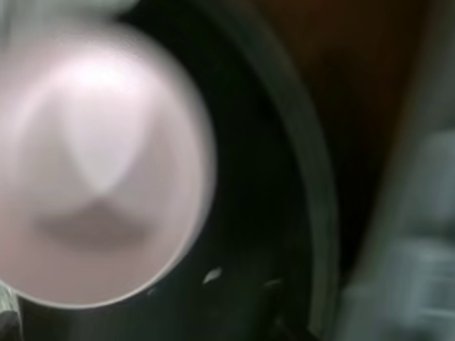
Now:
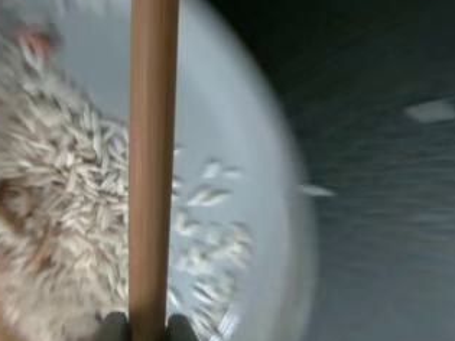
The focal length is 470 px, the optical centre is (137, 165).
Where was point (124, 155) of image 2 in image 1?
out of view
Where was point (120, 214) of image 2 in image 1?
out of view
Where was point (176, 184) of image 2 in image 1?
out of view
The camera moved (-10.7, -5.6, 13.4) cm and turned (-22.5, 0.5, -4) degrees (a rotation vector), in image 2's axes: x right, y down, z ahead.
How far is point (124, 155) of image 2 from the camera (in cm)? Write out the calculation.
In image 1: out of view, so can't triangulate
Depth ≈ 12.7 cm
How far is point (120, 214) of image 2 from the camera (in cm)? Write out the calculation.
In image 1: out of view, so can't triangulate
Depth ≈ 13.4 cm
